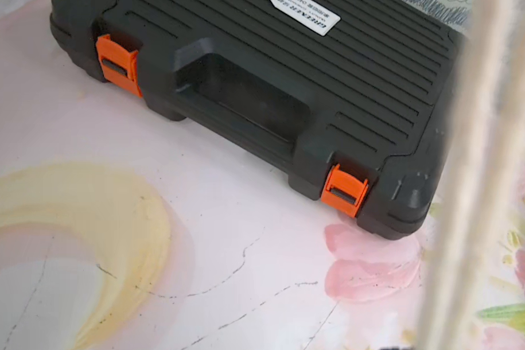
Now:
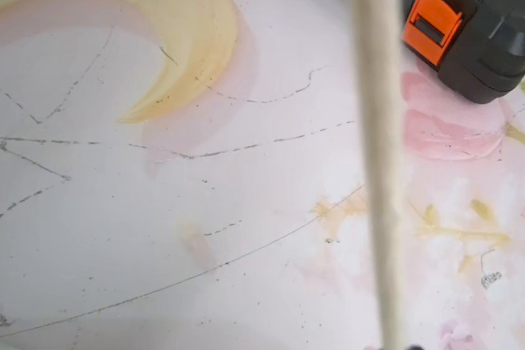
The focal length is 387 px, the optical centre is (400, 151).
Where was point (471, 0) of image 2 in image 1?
[373, 170]
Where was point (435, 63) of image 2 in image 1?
[353, 215]
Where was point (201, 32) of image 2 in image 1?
[136, 239]
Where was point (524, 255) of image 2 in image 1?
out of view
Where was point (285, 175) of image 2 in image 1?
out of view
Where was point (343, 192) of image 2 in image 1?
out of view
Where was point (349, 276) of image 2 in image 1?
out of view
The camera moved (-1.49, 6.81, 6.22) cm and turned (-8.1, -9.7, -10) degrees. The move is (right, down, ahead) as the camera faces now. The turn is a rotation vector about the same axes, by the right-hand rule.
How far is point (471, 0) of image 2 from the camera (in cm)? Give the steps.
Same point in image 1: (373, 170)
Lens distortion: small, but non-square pixels can throw off triangulation
Depth by eye ≈ 26.8 cm
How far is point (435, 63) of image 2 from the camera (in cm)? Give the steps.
Same point in image 1: (353, 215)
Lens distortion: small, but non-square pixels can throw off triangulation
Depth by eye ≈ 30.8 cm
